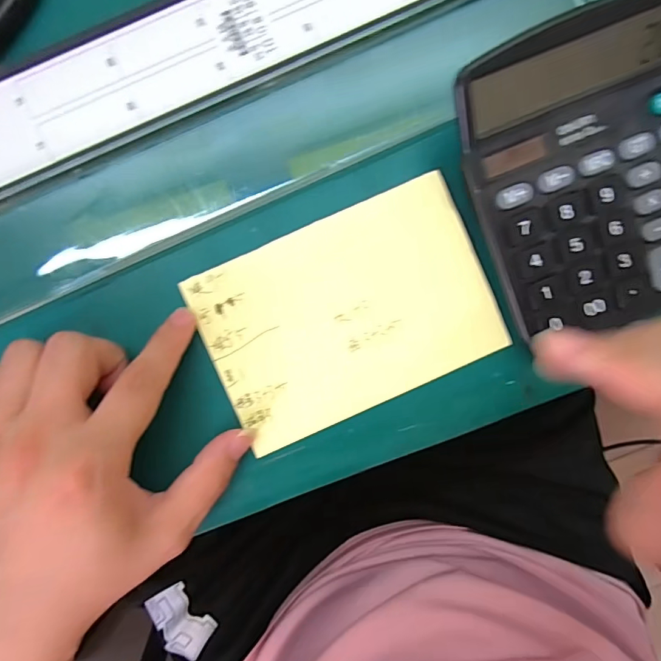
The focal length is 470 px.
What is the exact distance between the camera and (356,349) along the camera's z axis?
25.3cm

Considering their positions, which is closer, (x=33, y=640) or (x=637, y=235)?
(x=33, y=640)

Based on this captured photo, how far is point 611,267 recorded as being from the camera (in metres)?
0.24

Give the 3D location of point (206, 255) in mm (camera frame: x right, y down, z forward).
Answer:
(-66, -39, 251)

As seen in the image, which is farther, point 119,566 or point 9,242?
point 9,242

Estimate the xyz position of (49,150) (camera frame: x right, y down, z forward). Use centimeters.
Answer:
(-14.4, -9.2, 24.5)

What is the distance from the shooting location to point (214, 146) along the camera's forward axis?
25.4 cm

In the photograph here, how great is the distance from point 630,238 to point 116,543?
28.6cm

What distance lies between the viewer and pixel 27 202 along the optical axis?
0.794 feet

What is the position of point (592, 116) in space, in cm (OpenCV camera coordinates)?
(12.5, -10.1, 23.2)

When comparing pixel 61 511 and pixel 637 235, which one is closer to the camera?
pixel 61 511

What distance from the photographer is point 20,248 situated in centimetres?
24.4

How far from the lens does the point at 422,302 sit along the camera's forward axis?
0.26 m

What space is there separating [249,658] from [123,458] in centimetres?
25.4

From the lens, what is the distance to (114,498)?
202 mm

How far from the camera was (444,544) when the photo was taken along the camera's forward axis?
36.9cm

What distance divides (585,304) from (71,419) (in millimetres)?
253

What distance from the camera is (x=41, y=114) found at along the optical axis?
24.4 cm

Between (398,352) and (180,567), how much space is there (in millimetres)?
298

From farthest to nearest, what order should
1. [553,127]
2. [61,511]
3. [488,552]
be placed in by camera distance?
1. [488,552]
2. [553,127]
3. [61,511]

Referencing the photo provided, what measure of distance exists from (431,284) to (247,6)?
171 millimetres

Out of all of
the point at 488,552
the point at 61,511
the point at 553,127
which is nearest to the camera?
the point at 61,511

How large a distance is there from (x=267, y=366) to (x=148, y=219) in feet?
0.33
